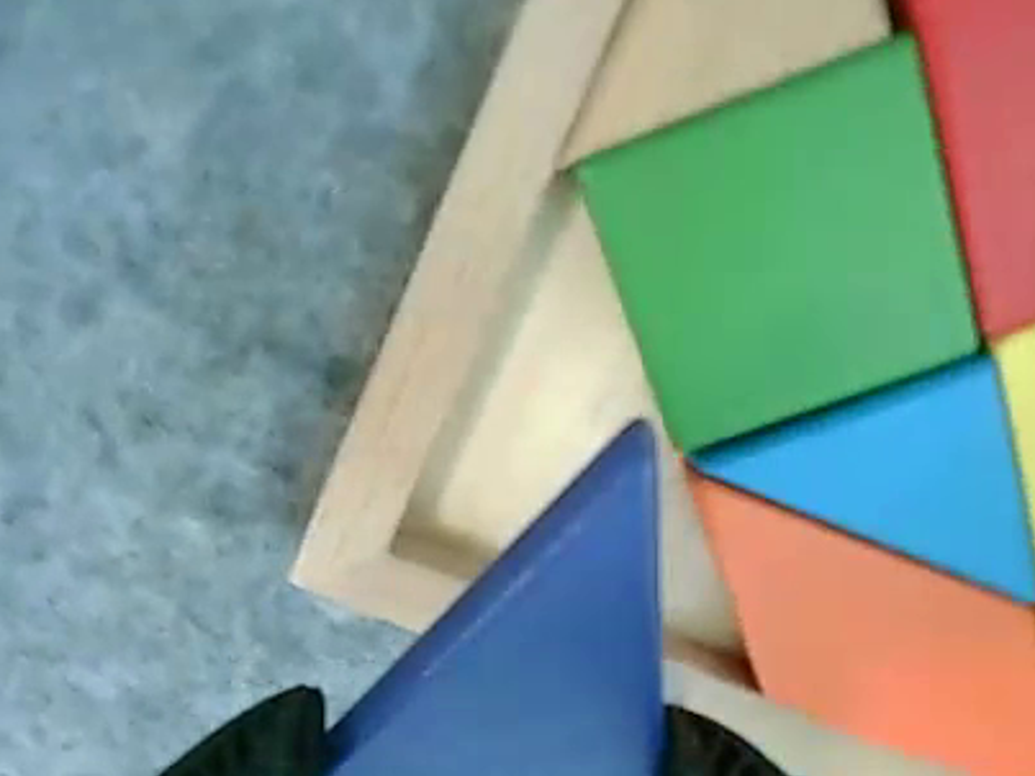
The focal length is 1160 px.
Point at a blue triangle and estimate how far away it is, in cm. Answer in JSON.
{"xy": [496, 761], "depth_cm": 11.3}
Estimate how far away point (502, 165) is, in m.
0.124
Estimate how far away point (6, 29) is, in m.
0.122
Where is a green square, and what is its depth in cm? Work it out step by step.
Location: (776, 229)
Opposite edges: (622, 304), (947, 191)
Size in pixels = sqrt((947 - 622)**2 + (304 - 191)**2) = 344 px
Real size ~ 3.6 cm
Distance = focal length * real size / size in pixels = 1160 * 3.6 / 344 = 12.1 cm
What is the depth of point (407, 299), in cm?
13.0
